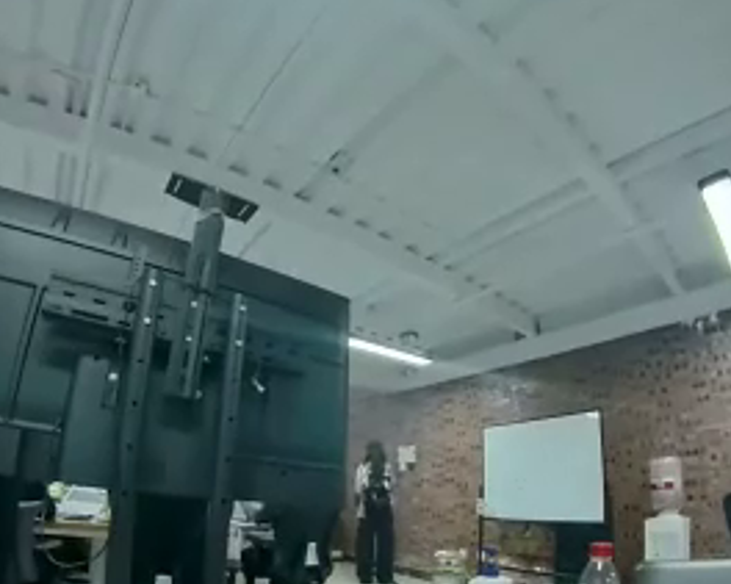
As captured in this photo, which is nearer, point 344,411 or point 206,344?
point 206,344

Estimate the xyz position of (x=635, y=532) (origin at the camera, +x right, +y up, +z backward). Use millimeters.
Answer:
(2497, -1988, -3080)

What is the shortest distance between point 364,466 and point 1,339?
4454 millimetres

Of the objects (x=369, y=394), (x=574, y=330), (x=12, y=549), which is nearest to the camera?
(x=12, y=549)

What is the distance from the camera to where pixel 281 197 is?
2916mm

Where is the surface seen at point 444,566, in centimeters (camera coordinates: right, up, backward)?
(17.7, -54.6, -73.5)

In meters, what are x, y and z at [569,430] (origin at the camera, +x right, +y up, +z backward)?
(1.800, -1.127, -3.398)

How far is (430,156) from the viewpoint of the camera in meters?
2.694

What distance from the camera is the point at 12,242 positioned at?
0.836m

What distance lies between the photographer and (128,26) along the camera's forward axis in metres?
1.782

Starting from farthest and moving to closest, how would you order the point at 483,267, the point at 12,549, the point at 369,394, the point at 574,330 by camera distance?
1. the point at 369,394
2. the point at 574,330
3. the point at 483,267
4. the point at 12,549

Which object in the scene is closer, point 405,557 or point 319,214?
point 319,214

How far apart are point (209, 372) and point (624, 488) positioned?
3976 millimetres

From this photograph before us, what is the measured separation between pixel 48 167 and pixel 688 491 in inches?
219.70

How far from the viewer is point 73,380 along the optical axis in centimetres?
78.9

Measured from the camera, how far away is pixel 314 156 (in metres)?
2.681

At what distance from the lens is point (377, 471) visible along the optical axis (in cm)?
459.3

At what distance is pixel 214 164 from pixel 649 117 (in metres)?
2.636

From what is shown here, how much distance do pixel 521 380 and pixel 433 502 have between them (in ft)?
6.134

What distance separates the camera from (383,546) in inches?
163.21

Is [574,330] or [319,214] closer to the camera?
[319,214]

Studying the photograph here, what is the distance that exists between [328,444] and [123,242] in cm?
81.3

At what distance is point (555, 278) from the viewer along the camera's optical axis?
155.15 inches
